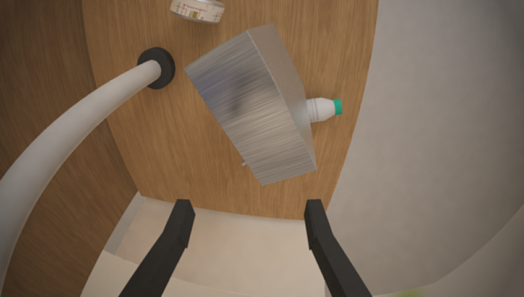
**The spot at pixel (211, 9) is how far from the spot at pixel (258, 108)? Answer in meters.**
0.21 m

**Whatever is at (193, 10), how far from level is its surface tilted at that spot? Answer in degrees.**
17°

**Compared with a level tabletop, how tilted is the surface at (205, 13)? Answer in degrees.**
43°

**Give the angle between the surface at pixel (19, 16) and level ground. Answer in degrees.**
90°

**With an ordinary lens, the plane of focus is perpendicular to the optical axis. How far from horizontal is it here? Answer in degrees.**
37°

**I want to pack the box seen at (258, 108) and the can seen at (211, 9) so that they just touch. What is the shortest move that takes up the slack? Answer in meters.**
0.05 m

